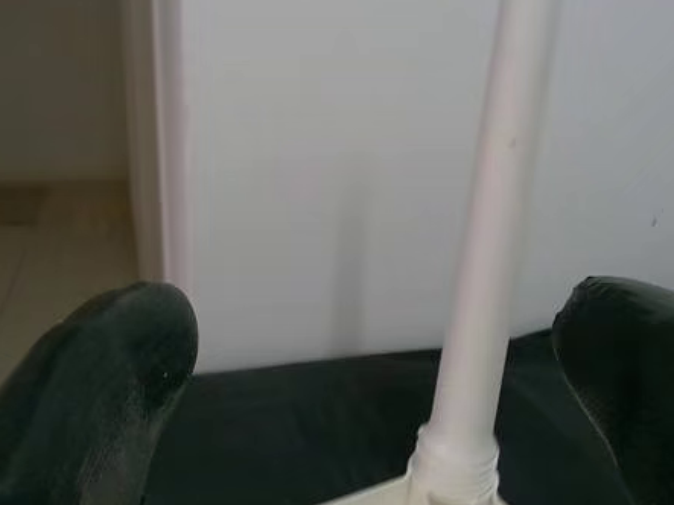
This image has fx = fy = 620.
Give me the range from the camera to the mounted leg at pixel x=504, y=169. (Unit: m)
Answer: 0.286 m
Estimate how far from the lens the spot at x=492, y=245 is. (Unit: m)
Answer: 0.298 m
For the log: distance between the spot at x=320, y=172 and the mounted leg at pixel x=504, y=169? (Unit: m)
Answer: 0.247 m
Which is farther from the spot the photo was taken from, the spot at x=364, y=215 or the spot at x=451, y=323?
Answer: the spot at x=364, y=215
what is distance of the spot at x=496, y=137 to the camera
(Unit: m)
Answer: 0.284 m
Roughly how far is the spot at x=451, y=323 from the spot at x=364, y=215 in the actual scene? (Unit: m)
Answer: 0.223 m
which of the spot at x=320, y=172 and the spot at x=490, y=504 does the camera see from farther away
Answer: the spot at x=320, y=172
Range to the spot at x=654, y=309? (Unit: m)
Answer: 0.077 m
